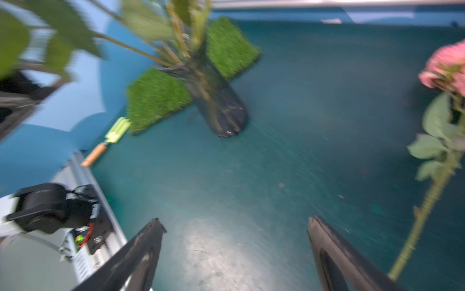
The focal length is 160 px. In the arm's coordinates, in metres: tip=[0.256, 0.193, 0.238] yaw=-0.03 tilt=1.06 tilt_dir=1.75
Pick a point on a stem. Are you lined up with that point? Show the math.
Stem: pixel (417, 230)
Spot straight below the gripper: (279, 244)
Error right in the picture ≈ 0.189 m
Error up in the picture ≈ 0.015 m
Picture right, in the arm's axes = (cos(yaw), sin(yaw)) = (cos(-0.03), sin(-0.03)) = (1.000, -0.030)
Picture up, in the arm's axes = (-sin(yaw), cos(yaw)) = (0.030, 1.000)
Move = error right × picture right + error up × picture up = 0.189 × (1.000, -0.030) + 0.015 × (0.030, 1.000) = (0.189, 0.009) m
New position = tip + move = (0.256, 0.193) + (0.189, 0.009) = (0.445, 0.202) m
Length of the move = √(0.189² + 0.009²) = 0.189 m
Lined up (within 0.02 m)? 0.189 ≥ 0.02, so no
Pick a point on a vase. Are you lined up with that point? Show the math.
Vase: pixel (220, 105)
Spot straight below the gripper: (279, 244)
Error right in the picture ≈ -0.074 m
Error up in the picture ≈ 0.228 m
Picture right, in the arm's axes = (cos(yaw), sin(yaw)) = (cos(-0.03), sin(-0.03)) = (1.000, -0.030)
Picture up, in the arm's axes = (-sin(yaw), cos(yaw)) = (0.030, 1.000)
Move = error right × picture right + error up × picture up = -0.074 × (1.000, -0.030) + 0.228 × (0.030, 1.000) = (-0.067, 0.230) m
New position = tip + move = (0.256, 0.193) + (-0.067, 0.230) = (0.189, 0.423) m
Length of the move = √((-0.067)² + 0.230²) = 0.240 m
Lined up (within 0.02 m)? 0.240 ≥ 0.02, so no
